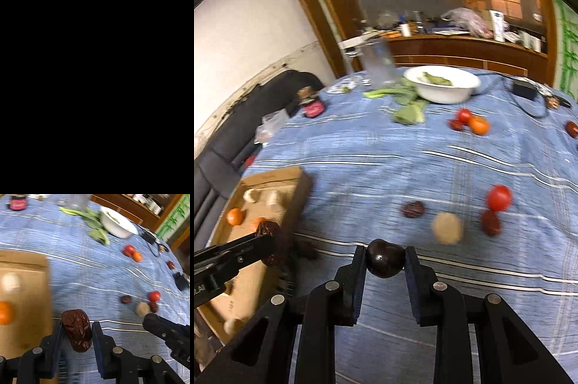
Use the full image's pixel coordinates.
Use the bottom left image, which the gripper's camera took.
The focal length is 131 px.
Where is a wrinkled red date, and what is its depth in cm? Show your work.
Position in the image: (78, 331)
Edge pixels: (66, 334), (90, 326)
Span in the image = √((90 − 66)² + (334 − 326)²) = 25 px
True span ≈ 2.3 cm
Distance from the camera = focal length × true span ÷ span in the image = 131 × 2.3 ÷ 25 = 12.1 cm
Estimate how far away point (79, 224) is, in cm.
36.4
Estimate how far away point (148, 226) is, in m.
0.835
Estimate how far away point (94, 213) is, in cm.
41.3
